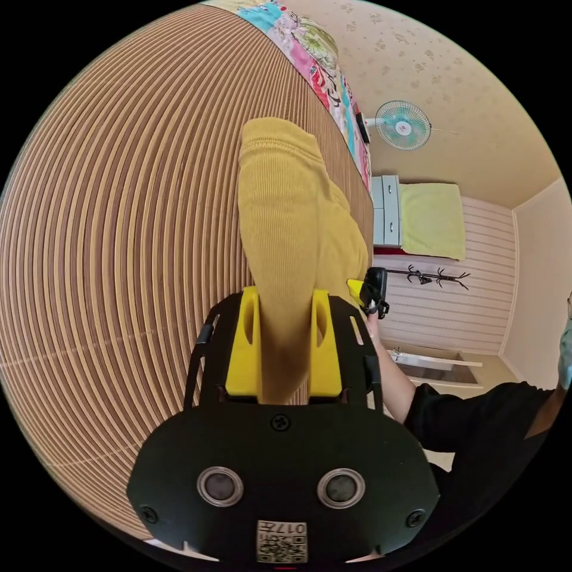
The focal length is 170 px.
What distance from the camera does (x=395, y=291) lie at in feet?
7.91

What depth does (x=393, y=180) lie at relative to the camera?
66.81 inches

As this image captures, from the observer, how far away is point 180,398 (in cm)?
10.5

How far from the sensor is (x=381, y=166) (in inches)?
63.22

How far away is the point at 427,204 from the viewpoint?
166.2 centimetres

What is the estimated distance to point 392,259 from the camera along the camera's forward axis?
2.25 metres

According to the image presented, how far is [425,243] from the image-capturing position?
1793 millimetres

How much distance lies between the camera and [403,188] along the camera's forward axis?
1782 millimetres

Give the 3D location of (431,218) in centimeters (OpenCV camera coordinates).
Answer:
(193.6, -98.8, 167.8)

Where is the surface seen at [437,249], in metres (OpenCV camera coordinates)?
(2.014, -0.563, 1.723)

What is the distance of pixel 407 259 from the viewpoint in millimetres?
2146
